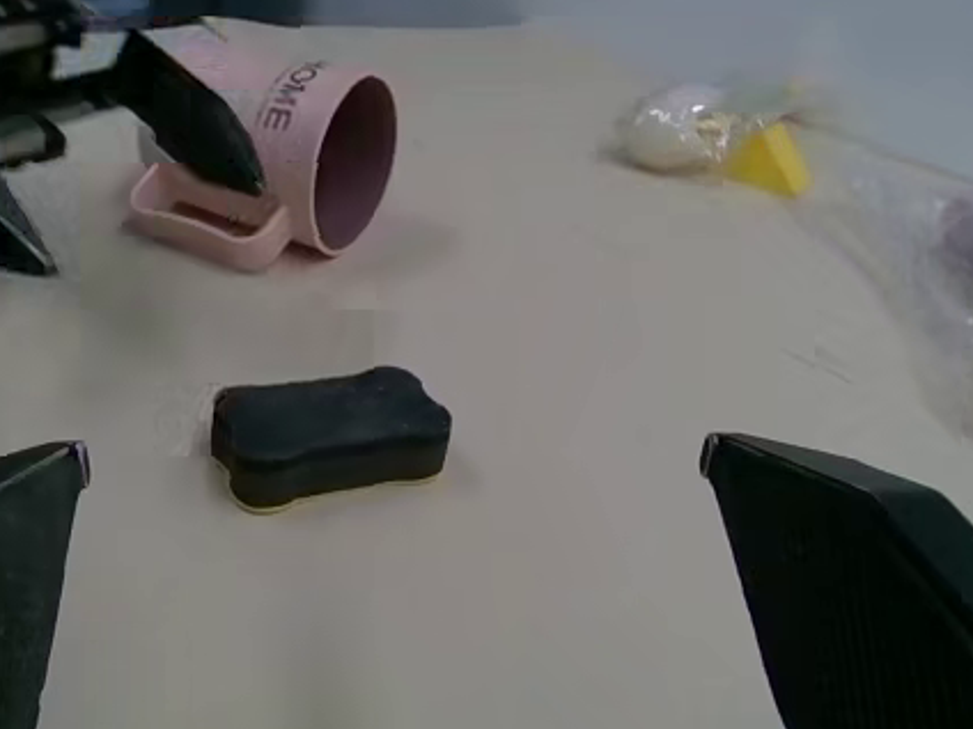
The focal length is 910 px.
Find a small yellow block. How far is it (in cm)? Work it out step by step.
Position in the image: (769, 161)
Opposite edges: (749, 137), (779, 197)
Span in pixels = √((779 - 749)² + (197 - 137)²) = 67 px
Physical span ≈ 4.1 cm
Depth = focal length · physical span / span in pixels = 910 · 4.1 / 67 = 55.7 cm
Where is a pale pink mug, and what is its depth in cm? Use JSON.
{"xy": [320, 120], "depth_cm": 34.6}
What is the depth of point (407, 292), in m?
0.40
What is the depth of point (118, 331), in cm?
33.8
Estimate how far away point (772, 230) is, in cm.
51.8
